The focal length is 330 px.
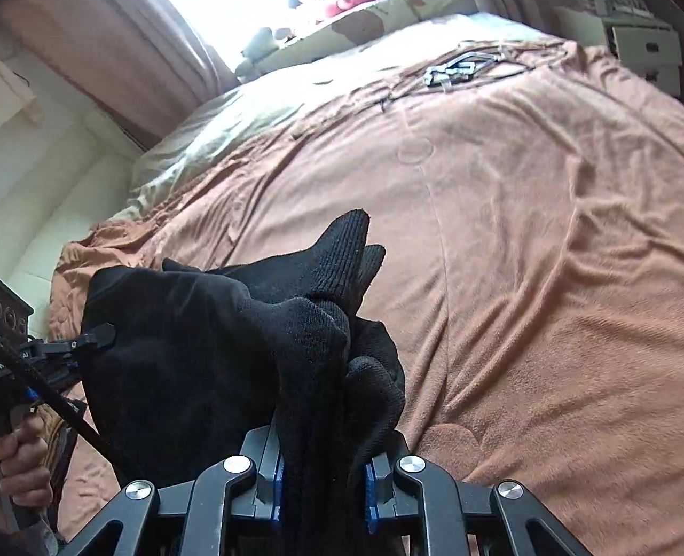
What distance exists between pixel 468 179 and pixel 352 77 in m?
0.702

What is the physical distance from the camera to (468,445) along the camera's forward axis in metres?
0.219

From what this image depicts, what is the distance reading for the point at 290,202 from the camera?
545 millimetres

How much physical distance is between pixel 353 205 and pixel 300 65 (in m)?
1.149

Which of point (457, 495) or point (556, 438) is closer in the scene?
point (457, 495)

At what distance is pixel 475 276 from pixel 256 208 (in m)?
0.444

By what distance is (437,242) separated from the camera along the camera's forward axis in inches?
13.32

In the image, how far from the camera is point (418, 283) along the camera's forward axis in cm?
32.2

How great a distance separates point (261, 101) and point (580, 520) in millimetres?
1276

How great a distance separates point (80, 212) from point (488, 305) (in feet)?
6.231

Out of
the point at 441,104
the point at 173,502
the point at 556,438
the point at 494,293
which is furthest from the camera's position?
the point at 441,104

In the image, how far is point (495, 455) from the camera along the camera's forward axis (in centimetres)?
20.3

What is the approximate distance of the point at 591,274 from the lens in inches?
8.80

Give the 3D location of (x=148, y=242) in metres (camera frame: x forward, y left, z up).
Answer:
(0.856, 0.549, 0.116)

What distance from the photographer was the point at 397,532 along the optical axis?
0.061 m

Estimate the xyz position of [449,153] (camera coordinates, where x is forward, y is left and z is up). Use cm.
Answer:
(40.9, -14.1, 16.7)

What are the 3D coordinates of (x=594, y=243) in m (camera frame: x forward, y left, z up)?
(0.237, -0.222, 0.039)

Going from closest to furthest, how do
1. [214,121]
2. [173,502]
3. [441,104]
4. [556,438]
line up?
[173,502] → [556,438] → [441,104] → [214,121]

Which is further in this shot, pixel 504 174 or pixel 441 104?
pixel 441 104

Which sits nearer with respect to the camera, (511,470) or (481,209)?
(511,470)

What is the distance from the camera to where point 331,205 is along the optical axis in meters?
0.478

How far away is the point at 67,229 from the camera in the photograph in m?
1.291

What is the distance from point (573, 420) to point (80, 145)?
2221 millimetres
